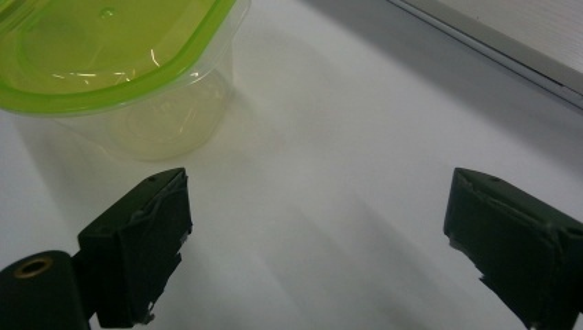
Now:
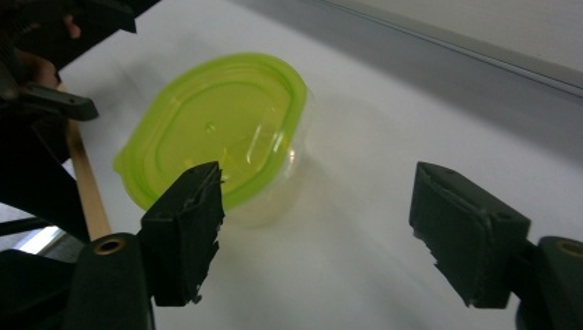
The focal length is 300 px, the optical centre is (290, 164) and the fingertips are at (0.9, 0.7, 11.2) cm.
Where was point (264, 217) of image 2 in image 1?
[171, 151]
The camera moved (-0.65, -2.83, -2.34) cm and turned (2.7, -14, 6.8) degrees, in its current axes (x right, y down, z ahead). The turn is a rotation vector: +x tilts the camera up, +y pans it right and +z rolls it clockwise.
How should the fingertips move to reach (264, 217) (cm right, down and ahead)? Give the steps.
Same point in image 1: (171, 151)
Lens distortion: small
Without the rotation = (171, 151) rotated by (-2.7, 14, -6.8) degrees = (250, 175)
Shift in y = 175 - 217 = -42 px
Pixels from centre = 175 - 164 = 11 px
Depth = (focal length · move down - pixels from centre · move ahead) / shift = (300 · (-2.83) - 11 · (-2.34)) / (-42) = (-849 - (-25.74)) / (-42) = -823.26 / (-42) = 19.6 cm
Right of the camera = (x - centre x) · depth / focal length = (264 - 290) · 19.6 / 300 = -1.7 cm
Down from the camera = (y - centre y) · depth / focal length = (217 - 164) · 19.6 / 300 = 3.5 cm
Offset = (right, down, depth) - fingertips = (-1.7, 3.5, 19.6) - (0.9, 0.7, 11.2) = (-2.6, 2.8, 8.4) cm
Between the fingers? no
